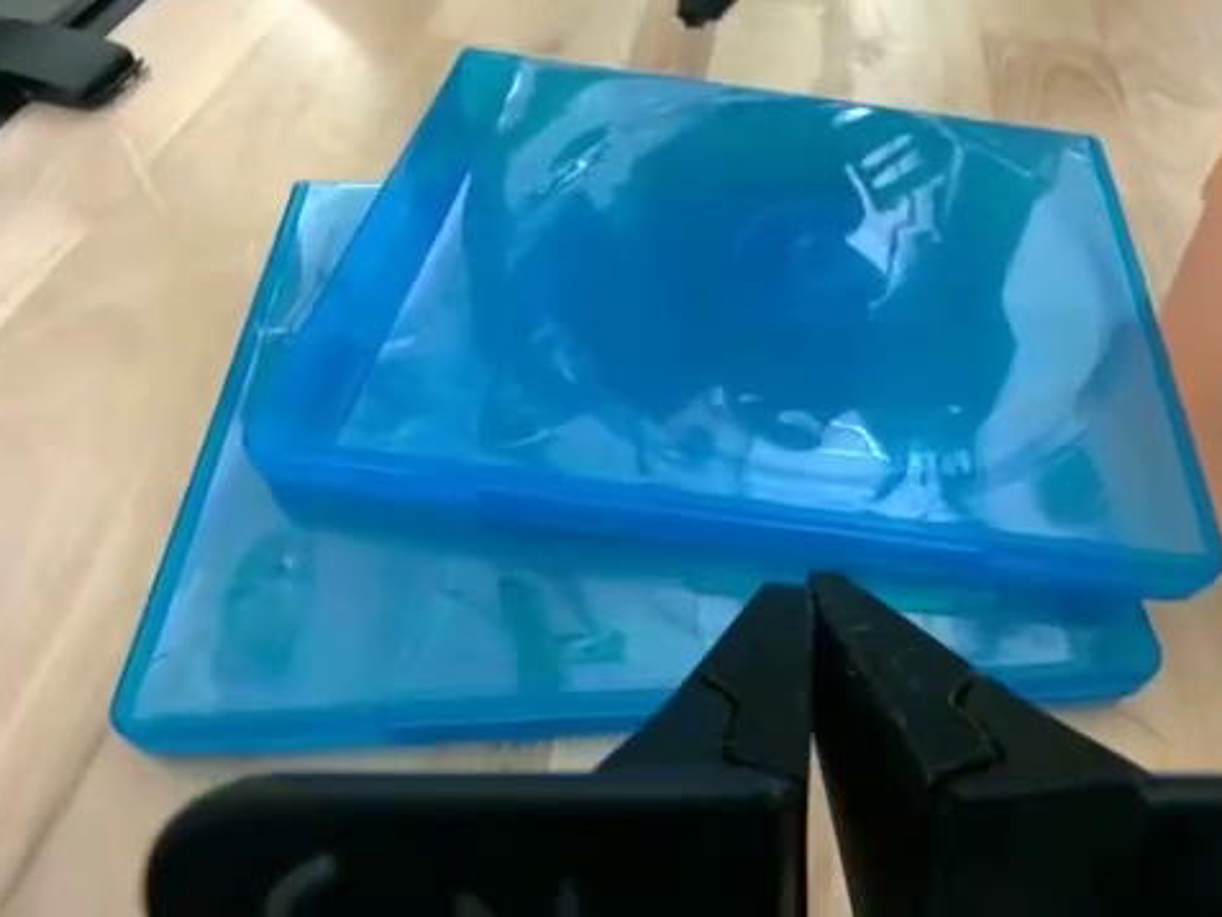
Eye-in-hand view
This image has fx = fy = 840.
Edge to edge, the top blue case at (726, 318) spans 6.9 inches.
